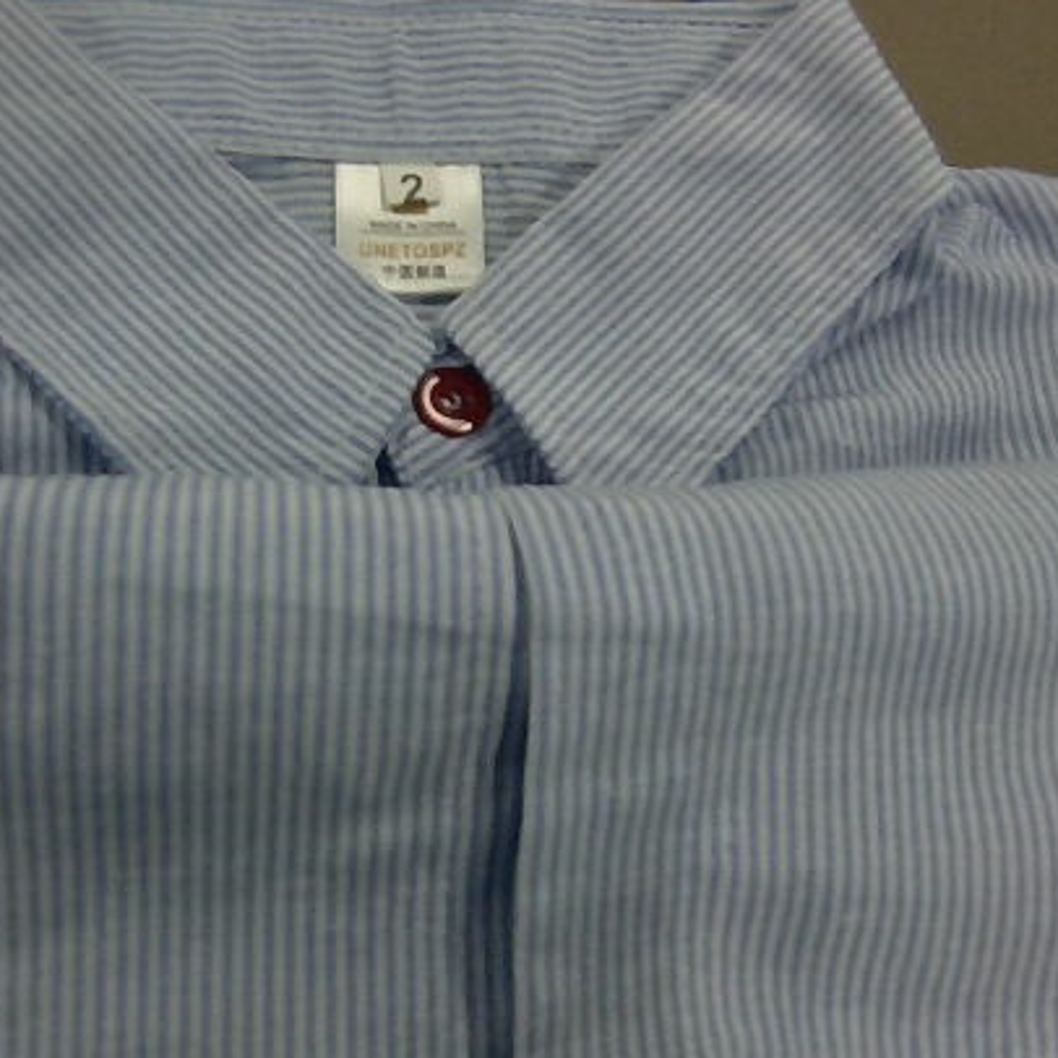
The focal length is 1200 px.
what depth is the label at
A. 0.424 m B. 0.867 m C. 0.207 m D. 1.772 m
C.
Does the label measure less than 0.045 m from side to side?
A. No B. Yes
B.
